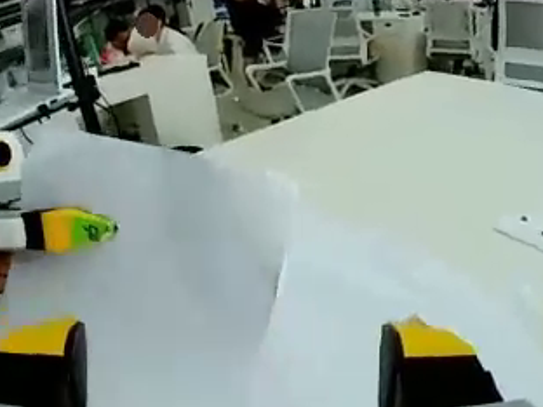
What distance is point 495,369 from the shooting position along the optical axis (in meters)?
0.20

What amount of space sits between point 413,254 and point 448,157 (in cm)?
22.4

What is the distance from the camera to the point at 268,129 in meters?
0.67

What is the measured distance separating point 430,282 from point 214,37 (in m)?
2.66

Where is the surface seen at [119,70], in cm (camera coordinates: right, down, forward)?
(-85.3, -74.4, 183.9)

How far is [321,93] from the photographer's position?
2128mm

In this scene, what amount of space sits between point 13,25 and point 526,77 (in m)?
5.22

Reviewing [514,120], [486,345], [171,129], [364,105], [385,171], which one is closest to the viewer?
[486,345]

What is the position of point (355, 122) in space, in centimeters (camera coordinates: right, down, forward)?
(15.5, -14.4, 64.3)

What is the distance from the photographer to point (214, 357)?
0.808 ft

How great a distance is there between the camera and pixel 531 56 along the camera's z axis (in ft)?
5.00

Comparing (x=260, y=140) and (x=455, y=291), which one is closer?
(x=455, y=291)

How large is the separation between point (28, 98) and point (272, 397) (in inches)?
28.31

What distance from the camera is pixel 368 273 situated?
31.1cm

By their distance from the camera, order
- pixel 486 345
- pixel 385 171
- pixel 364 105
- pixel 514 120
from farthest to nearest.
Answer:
pixel 364 105 → pixel 514 120 → pixel 385 171 → pixel 486 345

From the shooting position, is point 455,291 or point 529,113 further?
point 529,113

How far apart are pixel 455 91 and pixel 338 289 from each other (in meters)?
0.67

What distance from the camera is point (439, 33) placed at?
9.779ft

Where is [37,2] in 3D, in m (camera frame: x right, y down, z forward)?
(-0.476, -0.407, 0.555)

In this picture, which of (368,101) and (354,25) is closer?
(368,101)

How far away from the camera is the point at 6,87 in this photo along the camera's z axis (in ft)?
11.82

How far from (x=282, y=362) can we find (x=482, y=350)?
14.6 centimetres

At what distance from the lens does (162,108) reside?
1965 millimetres
